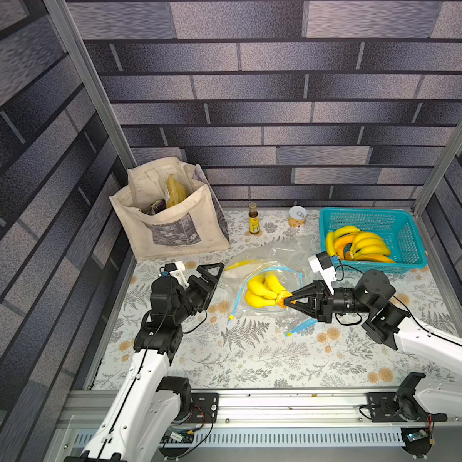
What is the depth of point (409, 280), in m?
1.010
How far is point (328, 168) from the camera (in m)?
1.119
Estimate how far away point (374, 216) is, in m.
1.212
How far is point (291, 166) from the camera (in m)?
1.107
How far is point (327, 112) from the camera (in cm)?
95.1
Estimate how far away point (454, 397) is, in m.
0.555
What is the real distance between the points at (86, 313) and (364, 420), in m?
0.851
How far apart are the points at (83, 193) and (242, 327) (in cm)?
62.9
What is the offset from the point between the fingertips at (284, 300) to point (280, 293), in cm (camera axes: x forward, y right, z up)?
-0.4, -0.9, 1.5
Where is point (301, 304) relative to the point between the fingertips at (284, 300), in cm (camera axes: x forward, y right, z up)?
1.2, 4.0, -1.4
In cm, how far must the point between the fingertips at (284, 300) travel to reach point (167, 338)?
26.1
